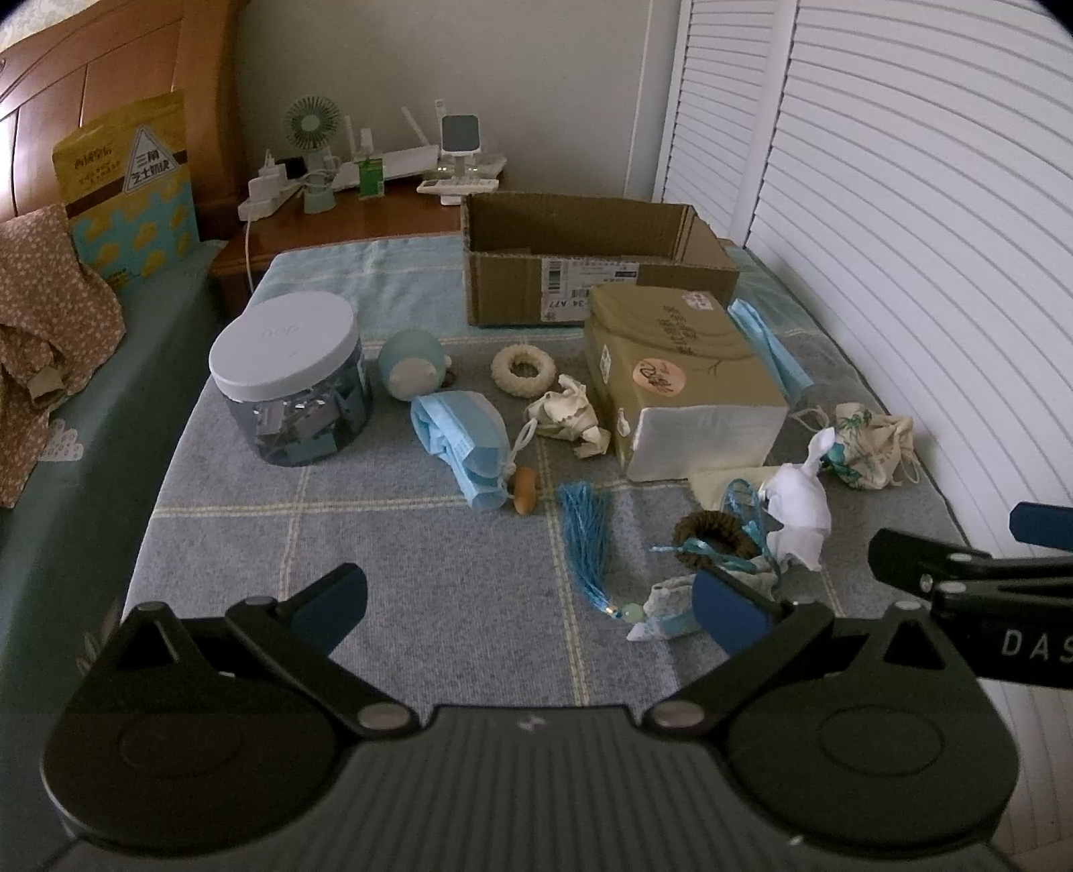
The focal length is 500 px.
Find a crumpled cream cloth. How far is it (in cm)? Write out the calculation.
Position in the image: (571, 416)
Edges: (551, 390), (584, 458)
Size in pixels = sqrt((584 - 551)^2 + (458 - 390)^2) = 76 px
Actual size: about 4.6 cm
Depth = focal length * actual size / size in pixels = 500 * 4.6 / 76 = 30.3 cm
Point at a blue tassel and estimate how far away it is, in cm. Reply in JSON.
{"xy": [591, 536], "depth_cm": 26.5}
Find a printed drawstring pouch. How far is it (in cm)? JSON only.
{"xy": [868, 442], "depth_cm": 28.2}
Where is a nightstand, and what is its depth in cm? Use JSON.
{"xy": [349, 214], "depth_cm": 72.1}
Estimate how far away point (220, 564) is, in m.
0.242
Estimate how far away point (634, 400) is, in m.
0.266
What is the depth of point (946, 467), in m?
0.306
